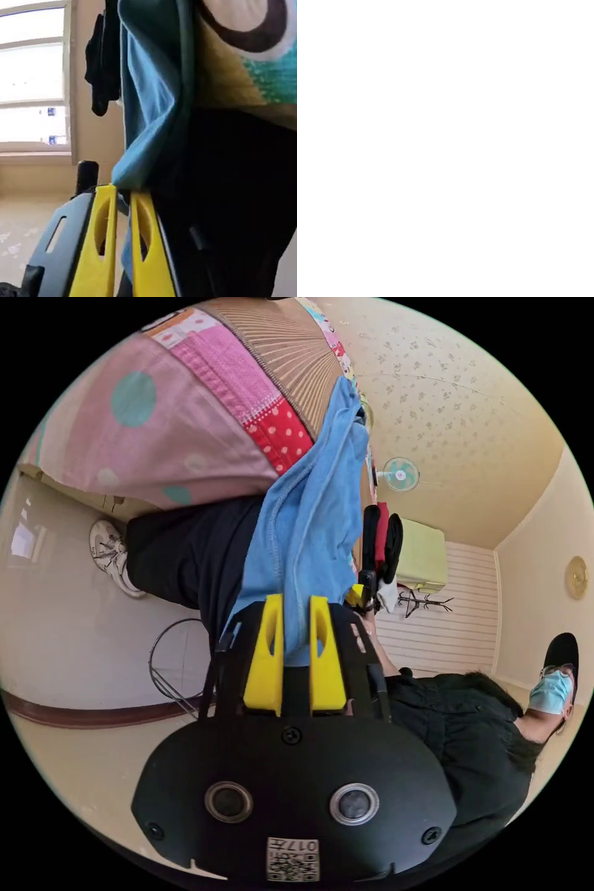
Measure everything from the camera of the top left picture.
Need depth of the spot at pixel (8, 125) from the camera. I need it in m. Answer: It's 1.396 m away.
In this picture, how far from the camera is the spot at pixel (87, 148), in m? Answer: Somewhere near 1.410 m.
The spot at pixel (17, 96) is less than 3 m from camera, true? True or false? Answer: true
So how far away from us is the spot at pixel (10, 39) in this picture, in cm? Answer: 128.8 cm.
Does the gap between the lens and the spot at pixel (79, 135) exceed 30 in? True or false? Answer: true
